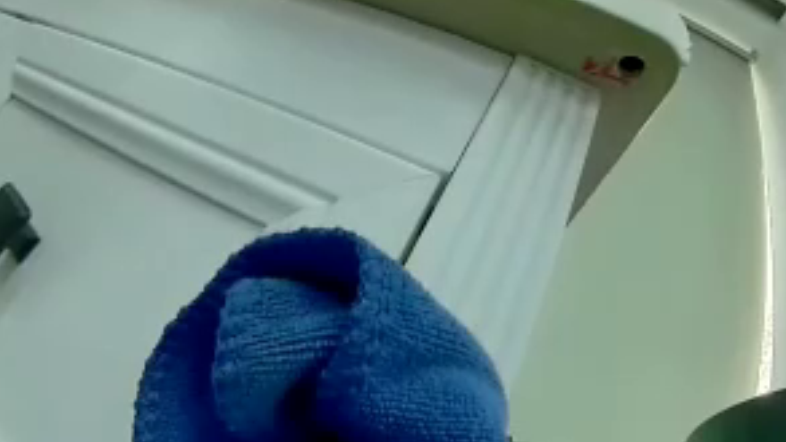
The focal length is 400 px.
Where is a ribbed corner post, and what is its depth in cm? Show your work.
Position in the image: (513, 188)
Opposite edges: (437, 198), (562, 239)
Span in pixels = sqrt((562 - 437)^2 + (239 - 198)^2) = 132 px
True span ≈ 5.3 cm
Depth = focal length * true span / span in pixels = 400 * 5.3 / 132 = 16.1 cm
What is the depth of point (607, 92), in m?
0.207
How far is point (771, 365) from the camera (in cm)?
92.1
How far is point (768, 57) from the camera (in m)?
1.578
